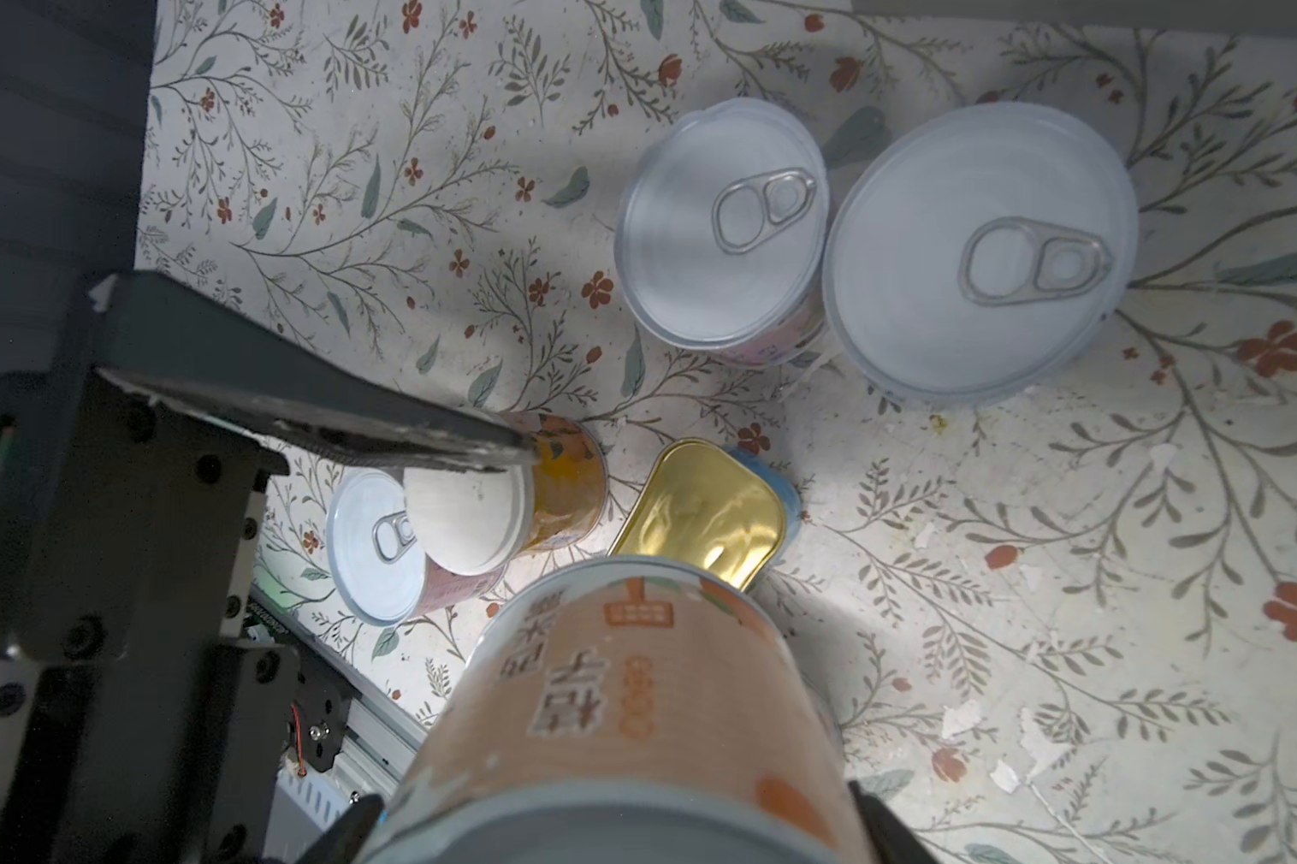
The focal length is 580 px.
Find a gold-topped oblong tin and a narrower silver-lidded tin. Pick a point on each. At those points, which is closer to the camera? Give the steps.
Gold-topped oblong tin: pixel (704, 511), depth ≈ 21.6 cm
Narrower silver-lidded tin: pixel (721, 257), depth ≈ 19.4 cm
Compare the depths: 19.4 < 21.6
Closer to the camera: narrower silver-lidded tin
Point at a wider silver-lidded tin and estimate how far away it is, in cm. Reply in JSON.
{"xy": [980, 253], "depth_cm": 16.0}
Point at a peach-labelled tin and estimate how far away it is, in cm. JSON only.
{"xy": [630, 711], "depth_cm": 6.9}
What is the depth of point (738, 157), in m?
0.188
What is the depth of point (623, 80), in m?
0.268
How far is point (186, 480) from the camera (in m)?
0.133
